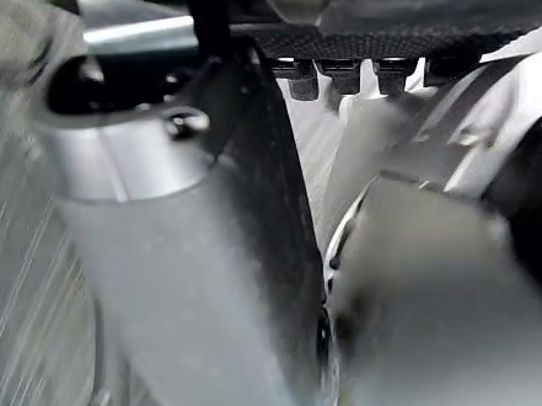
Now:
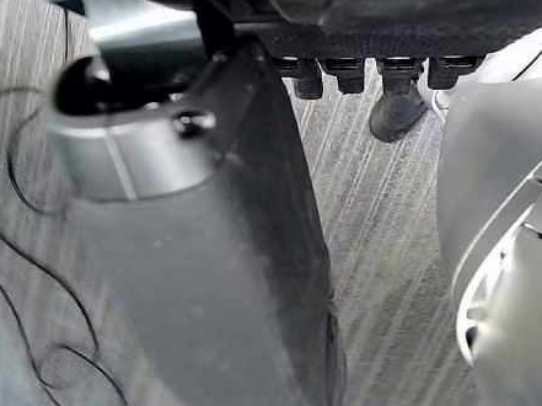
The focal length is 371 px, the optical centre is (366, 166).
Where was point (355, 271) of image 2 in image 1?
hidden
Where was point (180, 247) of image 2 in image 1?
moved
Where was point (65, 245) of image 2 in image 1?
out of view
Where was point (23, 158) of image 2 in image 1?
out of view
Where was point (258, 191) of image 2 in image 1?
on the gripper
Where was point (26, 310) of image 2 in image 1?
out of view
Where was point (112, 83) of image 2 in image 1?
on the gripper
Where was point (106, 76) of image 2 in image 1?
on the gripper
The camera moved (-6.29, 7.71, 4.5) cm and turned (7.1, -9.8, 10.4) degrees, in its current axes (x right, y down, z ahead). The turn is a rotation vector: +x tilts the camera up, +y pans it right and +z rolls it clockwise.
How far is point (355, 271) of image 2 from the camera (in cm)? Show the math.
Same point in image 1: hidden, so can't triangulate
Depth ≈ 68.5 cm
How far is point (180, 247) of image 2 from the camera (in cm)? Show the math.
Same point in image 1: it moved, so can't triangulate
Depth ≈ 4.5 cm
